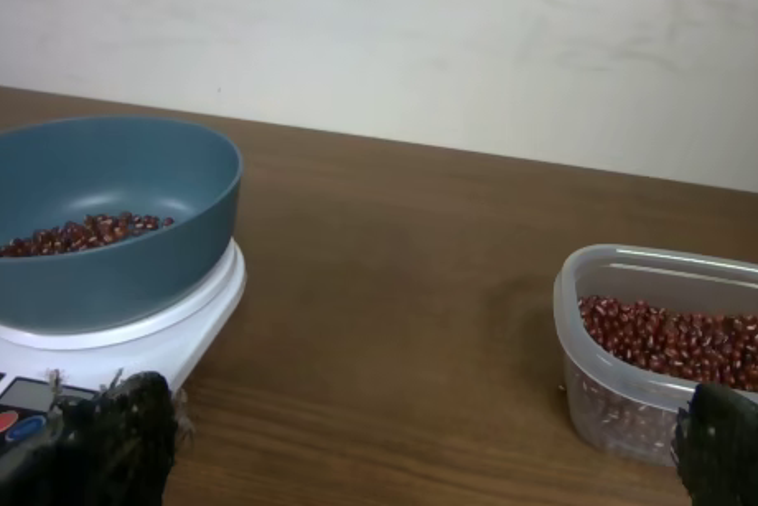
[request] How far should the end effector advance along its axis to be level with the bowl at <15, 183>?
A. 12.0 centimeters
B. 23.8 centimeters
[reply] B
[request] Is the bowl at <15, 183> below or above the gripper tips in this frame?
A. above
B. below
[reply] A
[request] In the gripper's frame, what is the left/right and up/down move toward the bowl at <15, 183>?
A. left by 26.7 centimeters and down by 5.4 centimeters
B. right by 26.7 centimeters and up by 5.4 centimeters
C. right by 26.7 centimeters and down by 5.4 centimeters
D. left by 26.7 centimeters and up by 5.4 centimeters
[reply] A
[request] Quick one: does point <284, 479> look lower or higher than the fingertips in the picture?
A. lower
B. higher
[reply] A
